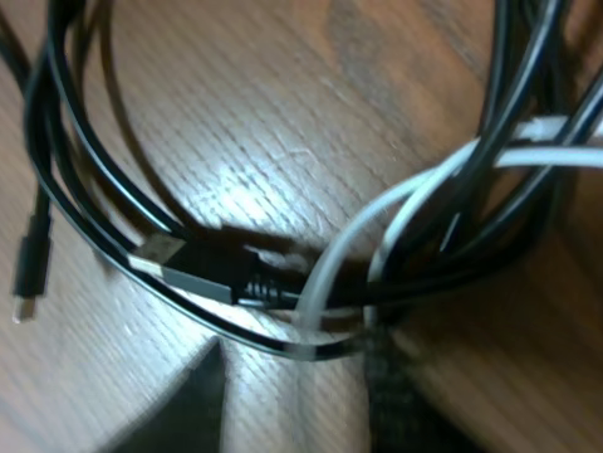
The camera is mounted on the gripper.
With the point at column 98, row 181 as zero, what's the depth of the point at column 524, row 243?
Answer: -3.8cm
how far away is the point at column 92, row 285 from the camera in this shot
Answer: 13.9cm
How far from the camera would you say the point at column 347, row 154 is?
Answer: 10.3cm
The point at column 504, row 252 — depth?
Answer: 9.1cm
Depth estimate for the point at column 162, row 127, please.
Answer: 11.7cm
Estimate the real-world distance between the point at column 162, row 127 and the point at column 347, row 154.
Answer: 5.5cm
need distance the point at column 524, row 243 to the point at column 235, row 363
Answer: 8.7cm
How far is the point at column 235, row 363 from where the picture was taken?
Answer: 12.6cm
